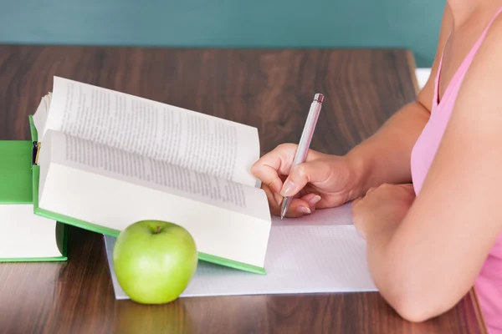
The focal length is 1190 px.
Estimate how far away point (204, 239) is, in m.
1.124
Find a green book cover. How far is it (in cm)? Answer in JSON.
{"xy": [111, 230], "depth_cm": 111.7}
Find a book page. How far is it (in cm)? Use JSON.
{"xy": [156, 174], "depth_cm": 115.0}
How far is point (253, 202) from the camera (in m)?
1.157
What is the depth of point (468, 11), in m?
1.214
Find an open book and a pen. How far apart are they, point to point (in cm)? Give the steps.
Open book: at (149, 170), depth ~ 115.1 cm
Pen: at (304, 142), depth ~ 125.8 cm
Difference across the image ~ 15.8 cm
Depth difference = 125.8 - 115.1 = 10.7 cm
Straight-line distance = sqrt(difference across the image**2 + depth difference**2) = sqrt(15.8**2 + 10.7**2) = 19.1 cm
